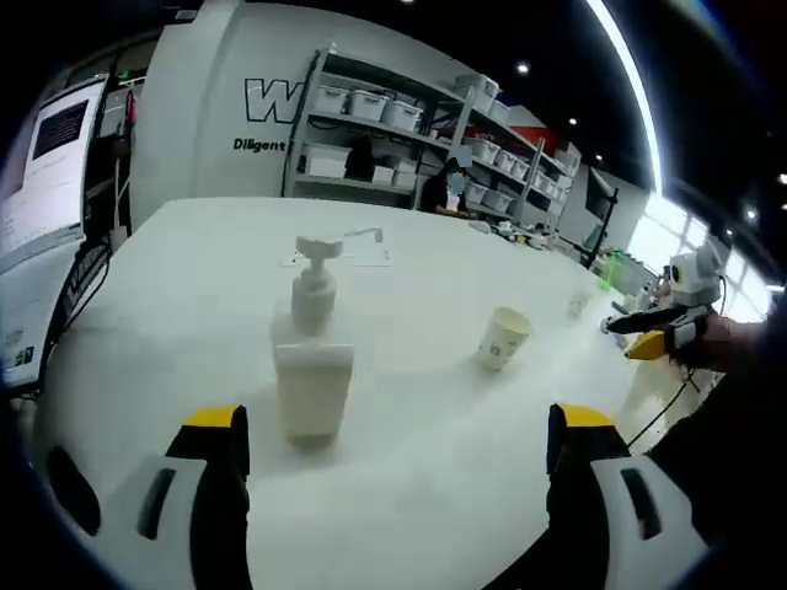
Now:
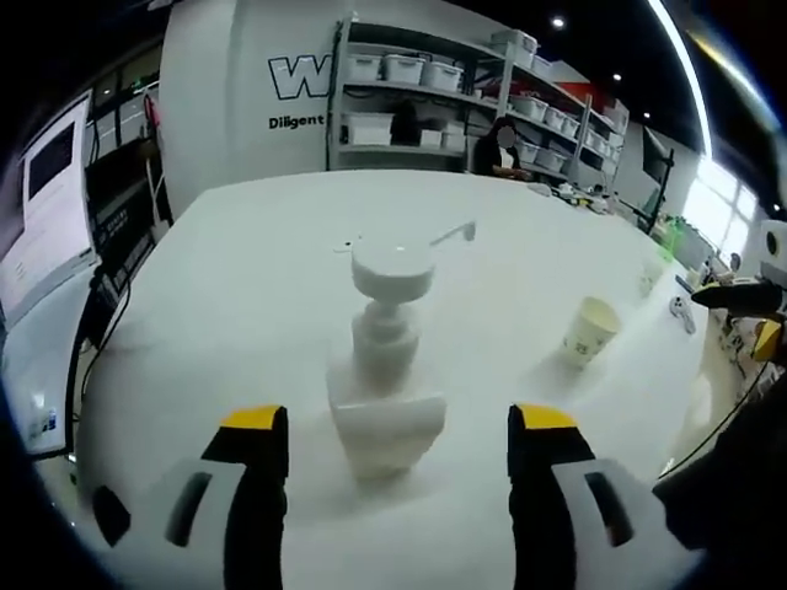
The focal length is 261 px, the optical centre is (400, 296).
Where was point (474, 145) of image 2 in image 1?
[423, 184]
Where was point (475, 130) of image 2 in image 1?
[426, 170]
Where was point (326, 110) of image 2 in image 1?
[289, 137]
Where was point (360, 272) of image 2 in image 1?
[300, 240]
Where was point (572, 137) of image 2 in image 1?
[520, 178]
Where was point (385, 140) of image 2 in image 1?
[339, 173]
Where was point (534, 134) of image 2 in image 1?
[483, 175]
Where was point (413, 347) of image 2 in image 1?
[333, 296]
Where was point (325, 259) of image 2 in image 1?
[273, 272]
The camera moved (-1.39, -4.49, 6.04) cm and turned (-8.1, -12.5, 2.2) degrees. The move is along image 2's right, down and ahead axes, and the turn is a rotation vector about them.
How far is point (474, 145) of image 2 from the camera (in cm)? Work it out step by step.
Same point in image 1: (423, 184)
Lens distortion: too large to triangulate
Depth ≈ 209.4 cm
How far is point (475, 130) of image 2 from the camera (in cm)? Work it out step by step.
Same point in image 1: (426, 170)
Lens distortion: too large to triangulate
Depth ≈ 255.8 cm
